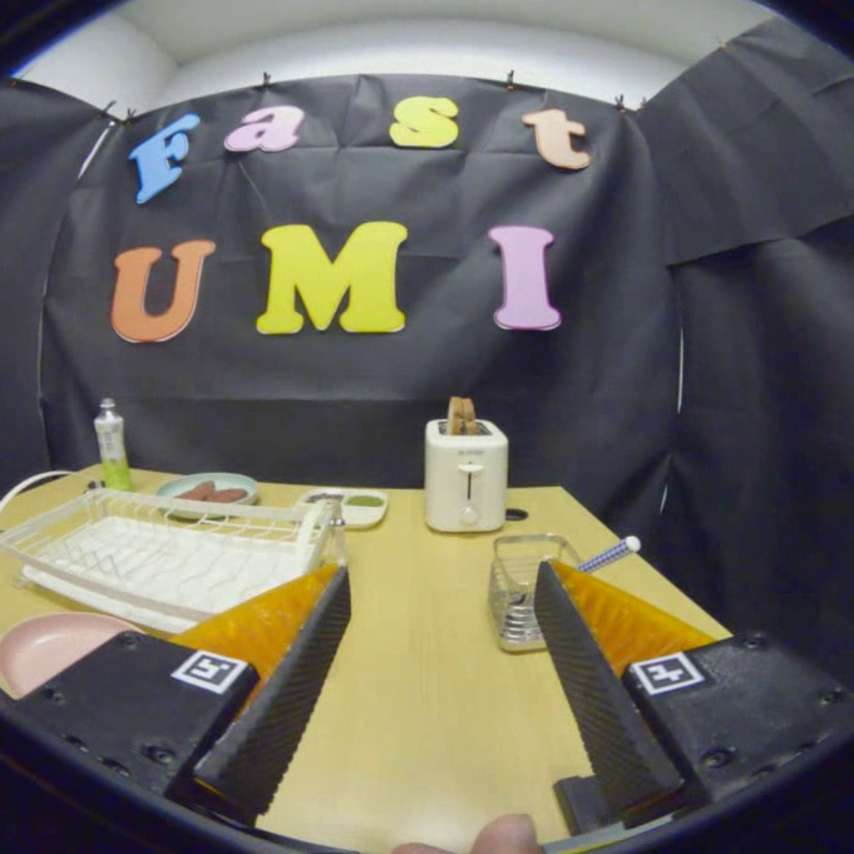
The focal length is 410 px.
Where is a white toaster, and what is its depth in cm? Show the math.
Pixel: (468, 457)
Edge pixels: (425, 475), (507, 475)
Apparent size = 507 − 425 = 82 px
True size ≈ 12.1 cm
Distance from the camera = focal length × true size ÷ apparent size = 410 × 12.1 ÷ 82 = 60.5 cm
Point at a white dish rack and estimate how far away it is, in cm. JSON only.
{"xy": [162, 561], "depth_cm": 37.5}
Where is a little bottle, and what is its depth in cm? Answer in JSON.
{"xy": [112, 425], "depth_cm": 55.8}
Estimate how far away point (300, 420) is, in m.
0.891
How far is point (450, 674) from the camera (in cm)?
26.1
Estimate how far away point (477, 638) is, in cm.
31.7
